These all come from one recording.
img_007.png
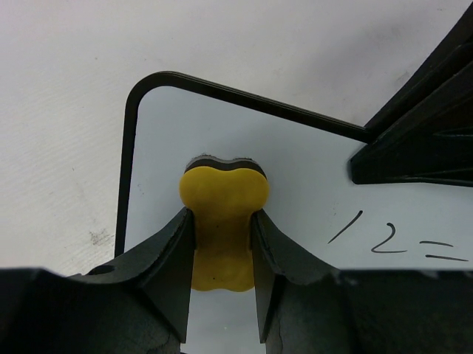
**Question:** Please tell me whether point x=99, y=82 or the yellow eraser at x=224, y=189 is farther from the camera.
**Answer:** point x=99, y=82

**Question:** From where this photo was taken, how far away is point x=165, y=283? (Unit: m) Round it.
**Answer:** 0.07

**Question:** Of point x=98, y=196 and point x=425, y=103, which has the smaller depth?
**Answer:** point x=425, y=103

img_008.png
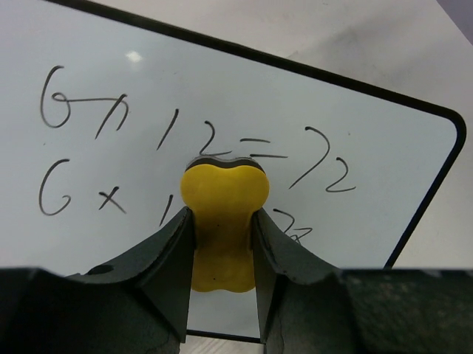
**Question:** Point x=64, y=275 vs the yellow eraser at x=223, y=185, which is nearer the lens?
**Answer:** yellow eraser at x=223, y=185

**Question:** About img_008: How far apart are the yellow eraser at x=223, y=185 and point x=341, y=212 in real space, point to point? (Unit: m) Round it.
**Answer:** 0.10

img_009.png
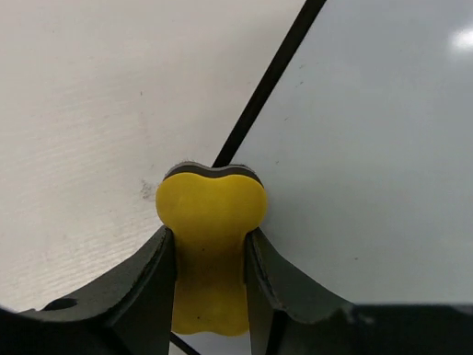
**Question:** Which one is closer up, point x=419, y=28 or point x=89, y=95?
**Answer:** point x=419, y=28

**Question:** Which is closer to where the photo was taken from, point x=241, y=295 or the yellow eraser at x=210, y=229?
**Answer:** point x=241, y=295

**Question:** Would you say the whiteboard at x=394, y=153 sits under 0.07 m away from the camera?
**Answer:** nope

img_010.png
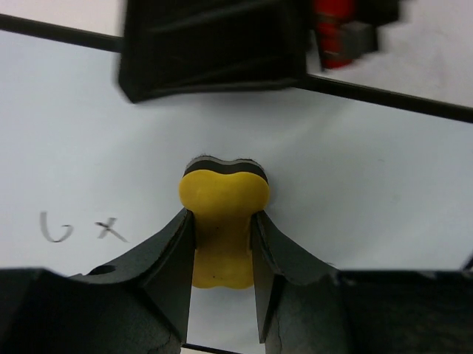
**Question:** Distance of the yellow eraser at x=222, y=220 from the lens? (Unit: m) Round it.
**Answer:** 0.12

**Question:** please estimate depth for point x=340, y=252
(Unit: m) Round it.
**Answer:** 0.16

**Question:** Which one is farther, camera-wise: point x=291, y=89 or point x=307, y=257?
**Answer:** point x=291, y=89

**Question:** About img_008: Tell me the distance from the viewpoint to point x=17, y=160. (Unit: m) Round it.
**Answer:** 0.17

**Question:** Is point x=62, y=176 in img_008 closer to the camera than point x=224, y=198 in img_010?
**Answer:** nope

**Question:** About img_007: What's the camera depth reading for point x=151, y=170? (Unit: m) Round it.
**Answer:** 0.15

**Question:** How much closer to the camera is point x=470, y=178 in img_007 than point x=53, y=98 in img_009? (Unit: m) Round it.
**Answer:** 0.11

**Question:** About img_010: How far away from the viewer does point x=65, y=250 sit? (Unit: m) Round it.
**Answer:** 0.19

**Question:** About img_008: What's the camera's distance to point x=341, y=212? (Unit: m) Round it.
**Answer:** 0.19

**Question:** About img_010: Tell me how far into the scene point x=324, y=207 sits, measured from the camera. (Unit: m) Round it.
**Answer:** 0.15

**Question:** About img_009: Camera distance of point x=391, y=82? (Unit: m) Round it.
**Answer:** 0.12

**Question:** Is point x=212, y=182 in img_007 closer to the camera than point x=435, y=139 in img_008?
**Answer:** yep

